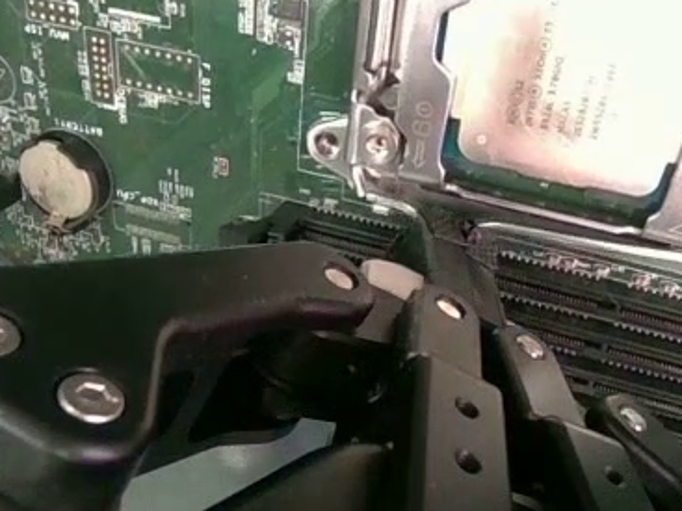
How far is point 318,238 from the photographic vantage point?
0.168m

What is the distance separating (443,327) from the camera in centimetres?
11.0

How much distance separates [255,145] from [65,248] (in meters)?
0.068

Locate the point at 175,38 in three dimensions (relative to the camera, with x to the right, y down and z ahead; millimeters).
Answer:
(-34, -45, 160)

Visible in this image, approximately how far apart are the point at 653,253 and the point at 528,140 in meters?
0.035

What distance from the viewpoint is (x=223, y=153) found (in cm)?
16.9

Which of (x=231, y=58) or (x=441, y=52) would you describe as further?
(x=231, y=58)

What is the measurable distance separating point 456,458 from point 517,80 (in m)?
0.076

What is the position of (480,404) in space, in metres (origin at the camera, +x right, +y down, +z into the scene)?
(0.018, 0.019, 0.093)

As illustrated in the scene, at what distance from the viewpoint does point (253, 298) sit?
0.320 feet

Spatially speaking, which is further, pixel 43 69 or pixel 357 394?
pixel 43 69

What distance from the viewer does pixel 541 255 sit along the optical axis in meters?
0.152

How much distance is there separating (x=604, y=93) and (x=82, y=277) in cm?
9.1

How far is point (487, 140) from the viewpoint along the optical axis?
0.455ft

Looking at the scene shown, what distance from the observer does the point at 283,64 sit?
0.506ft

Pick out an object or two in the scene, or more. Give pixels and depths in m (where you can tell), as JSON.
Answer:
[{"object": "cpu cover", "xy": [400, 28], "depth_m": 0.137}, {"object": "coin battery", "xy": [64, 179], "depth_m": 0.181}, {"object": "thin wire locking lever", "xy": [393, 203]}]

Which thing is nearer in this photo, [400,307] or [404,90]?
[400,307]

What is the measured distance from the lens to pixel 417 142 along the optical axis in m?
0.145
